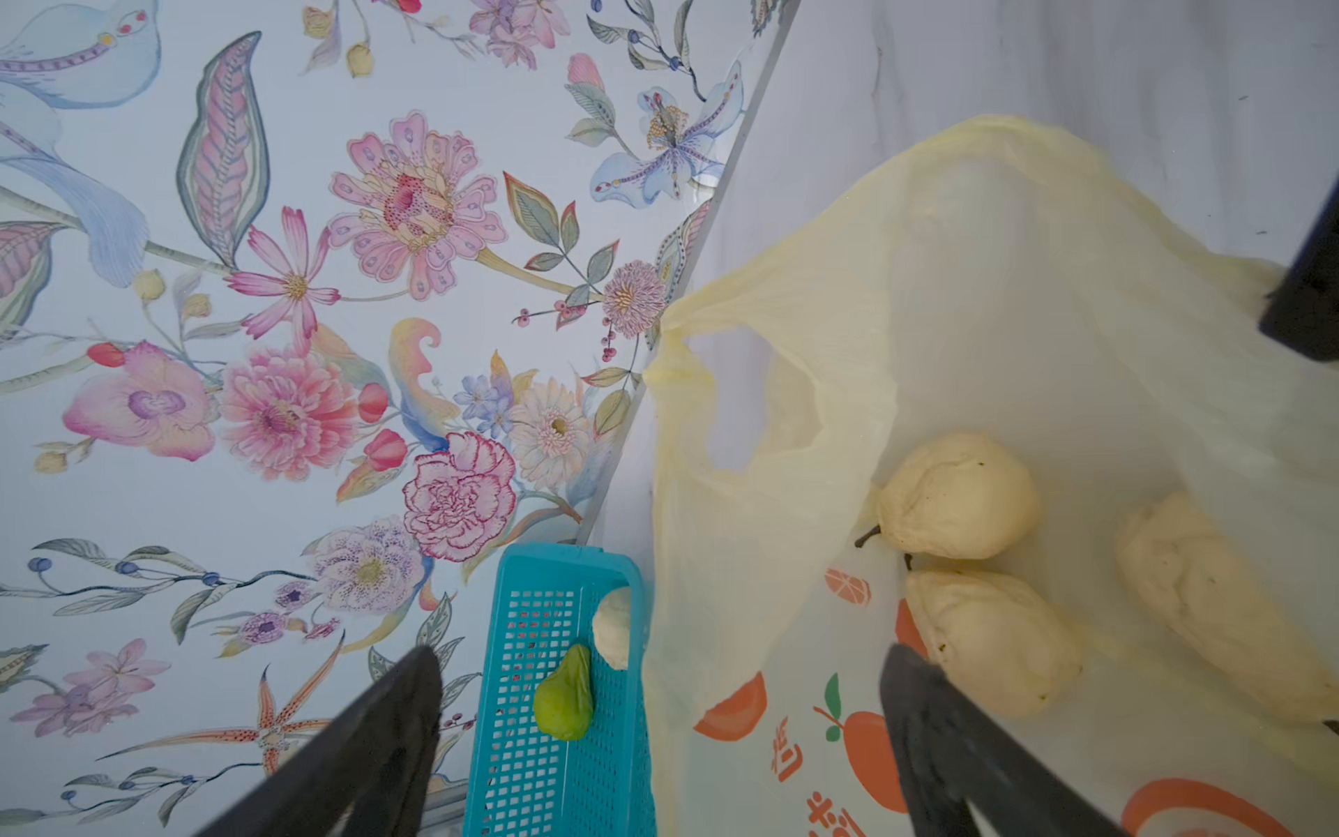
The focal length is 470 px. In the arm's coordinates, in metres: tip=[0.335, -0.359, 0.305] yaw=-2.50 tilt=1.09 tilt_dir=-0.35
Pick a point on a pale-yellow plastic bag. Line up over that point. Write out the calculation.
Pale-yellow plastic bag: at (746, 536)
Where the gripper would land: (980, 628)
Error right in the picture: about -0.027 m
Error up in the picture: about 0.033 m
Picture right, in the arm's axes = (cos(yaw), sin(yaw)) = (cos(-2.50), sin(-2.50)) = (-0.801, -0.598)
Picture up, in the arm's axes = (-sin(yaw), cos(yaw)) = (0.598, -0.801)
Move = error right * picture right + error up * picture up = -0.027 * (-0.801, -0.598) + 0.033 * (0.598, -0.801) = (0.041, -0.010) m
Goal = tip + move = (0.335, -0.359) + (0.041, -0.010) = (0.376, -0.369) m
Length of the move = sqrt(0.041^2 + (-0.010)^2) = 0.042 m
Lined up before moving (within 0.02 m)? 0.042 >= 0.02, so no
